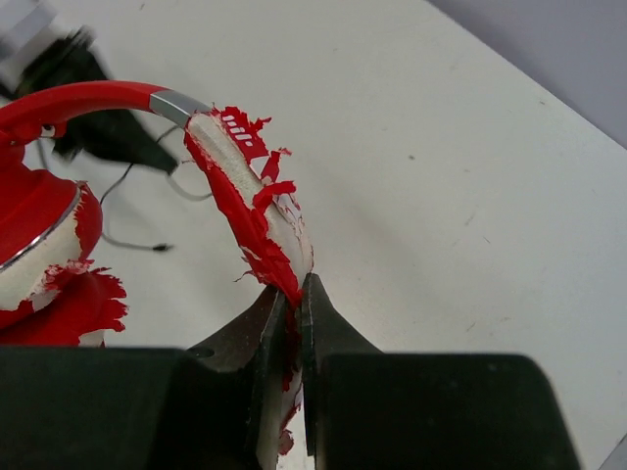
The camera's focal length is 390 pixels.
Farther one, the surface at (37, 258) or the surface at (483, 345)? surface at (483, 345)
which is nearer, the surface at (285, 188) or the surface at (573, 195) surface at (285, 188)
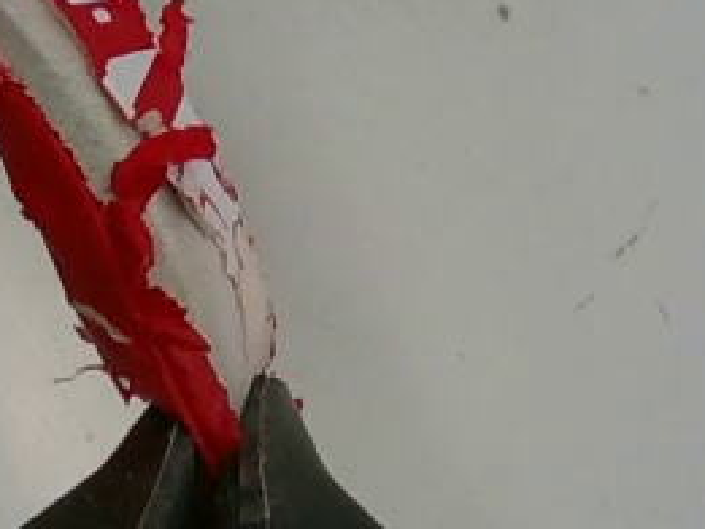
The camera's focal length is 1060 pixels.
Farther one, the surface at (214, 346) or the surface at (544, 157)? surface at (544, 157)
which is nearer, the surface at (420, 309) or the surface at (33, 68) surface at (33, 68)
